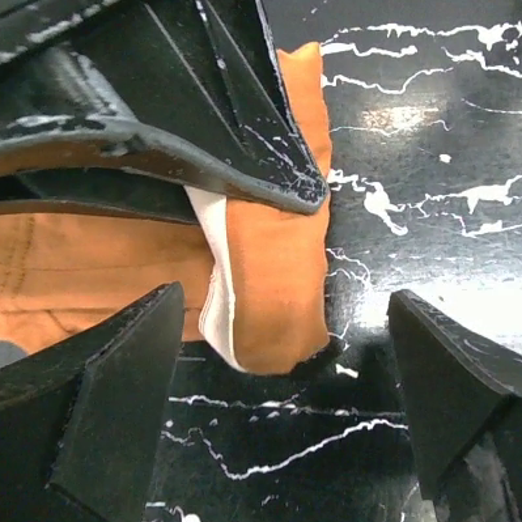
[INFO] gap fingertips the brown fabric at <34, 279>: 0.09 m
